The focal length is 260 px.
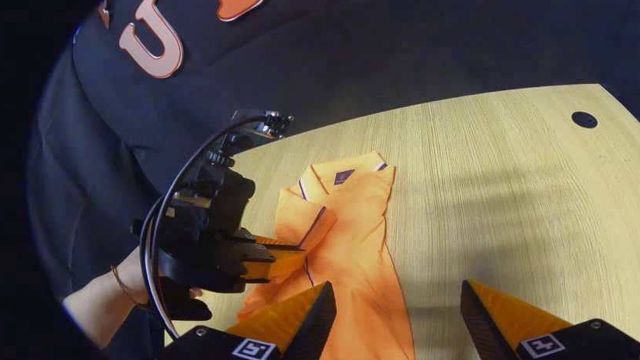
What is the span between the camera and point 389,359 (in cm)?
20.0

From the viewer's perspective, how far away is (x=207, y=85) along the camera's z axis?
21.26 inches

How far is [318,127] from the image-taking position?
62.4 cm

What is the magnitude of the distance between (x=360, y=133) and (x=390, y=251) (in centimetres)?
31.0

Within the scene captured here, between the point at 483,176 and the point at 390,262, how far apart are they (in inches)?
7.45

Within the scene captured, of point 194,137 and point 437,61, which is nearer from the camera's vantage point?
point 437,61

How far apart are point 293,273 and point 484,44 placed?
527mm

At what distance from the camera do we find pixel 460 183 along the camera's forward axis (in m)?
0.31

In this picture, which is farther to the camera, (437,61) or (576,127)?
(437,61)

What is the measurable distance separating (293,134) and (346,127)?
16.7cm

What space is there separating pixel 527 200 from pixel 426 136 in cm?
22.8

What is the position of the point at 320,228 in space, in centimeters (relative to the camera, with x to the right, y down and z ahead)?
(-0.1, 8.1, 36.9)

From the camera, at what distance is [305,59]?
436 mm

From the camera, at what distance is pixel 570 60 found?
0.23m

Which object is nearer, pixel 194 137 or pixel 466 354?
pixel 466 354

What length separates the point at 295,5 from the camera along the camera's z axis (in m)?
0.33

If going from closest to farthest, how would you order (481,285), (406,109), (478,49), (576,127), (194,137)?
1. (481,285)
2. (576,127)
3. (478,49)
4. (406,109)
5. (194,137)

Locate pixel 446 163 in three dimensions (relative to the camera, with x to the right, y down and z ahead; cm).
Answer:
(19.2, -3.0, 34.4)

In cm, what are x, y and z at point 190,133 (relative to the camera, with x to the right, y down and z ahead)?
(-42.7, -16.3, 71.5)

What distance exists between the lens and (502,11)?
22.6 cm

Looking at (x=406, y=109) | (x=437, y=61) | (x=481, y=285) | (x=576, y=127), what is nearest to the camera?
(x=481, y=285)

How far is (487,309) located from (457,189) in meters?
0.25

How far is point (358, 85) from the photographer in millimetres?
472
